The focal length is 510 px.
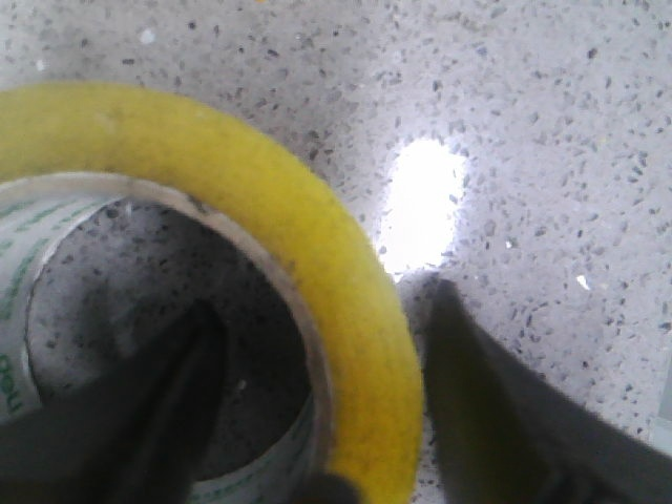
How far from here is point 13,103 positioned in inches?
3.29

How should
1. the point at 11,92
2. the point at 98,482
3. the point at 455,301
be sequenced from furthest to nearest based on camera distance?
the point at 455,301 > the point at 11,92 > the point at 98,482

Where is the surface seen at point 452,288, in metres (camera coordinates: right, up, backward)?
(0.029, -0.015, -0.128)

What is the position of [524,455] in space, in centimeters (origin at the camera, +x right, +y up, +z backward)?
(2.6, -3.2, -7.3)

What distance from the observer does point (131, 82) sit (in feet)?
0.43

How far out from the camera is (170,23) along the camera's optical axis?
0.13 metres

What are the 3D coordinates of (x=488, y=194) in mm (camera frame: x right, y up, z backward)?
(39, 9, -133)

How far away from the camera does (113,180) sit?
0.277 feet

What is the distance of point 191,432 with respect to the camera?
0.323 ft

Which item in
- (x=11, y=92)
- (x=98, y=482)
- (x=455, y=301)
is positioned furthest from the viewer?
(x=455, y=301)

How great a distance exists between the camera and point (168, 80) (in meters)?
0.13

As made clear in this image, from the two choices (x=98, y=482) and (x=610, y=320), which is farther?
(x=610, y=320)

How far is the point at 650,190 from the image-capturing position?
0.13 metres

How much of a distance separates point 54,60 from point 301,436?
0.363 ft

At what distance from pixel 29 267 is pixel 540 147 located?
13.3 cm

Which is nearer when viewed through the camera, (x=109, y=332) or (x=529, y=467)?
(x=529, y=467)

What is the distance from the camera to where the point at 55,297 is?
13.4 cm

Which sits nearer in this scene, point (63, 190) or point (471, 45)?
point (63, 190)

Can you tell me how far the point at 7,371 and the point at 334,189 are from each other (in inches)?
3.59

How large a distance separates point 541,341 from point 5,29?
0.16 m

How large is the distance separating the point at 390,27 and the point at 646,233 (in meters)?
0.08

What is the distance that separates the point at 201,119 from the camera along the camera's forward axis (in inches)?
3.32

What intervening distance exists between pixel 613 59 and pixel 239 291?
0.367ft
